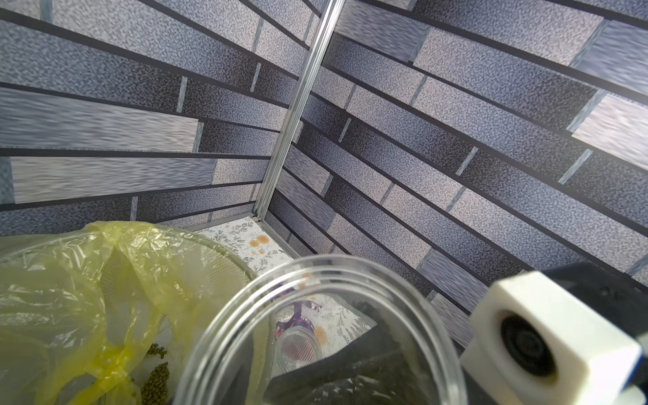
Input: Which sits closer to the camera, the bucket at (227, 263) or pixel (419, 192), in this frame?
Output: The bucket at (227, 263).
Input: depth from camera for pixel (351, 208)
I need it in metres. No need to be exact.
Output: 0.71 m.
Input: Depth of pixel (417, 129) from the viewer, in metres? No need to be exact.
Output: 0.59 m.
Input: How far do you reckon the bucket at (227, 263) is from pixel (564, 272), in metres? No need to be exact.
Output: 0.29 m.
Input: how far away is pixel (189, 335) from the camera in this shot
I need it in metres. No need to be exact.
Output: 0.28 m.
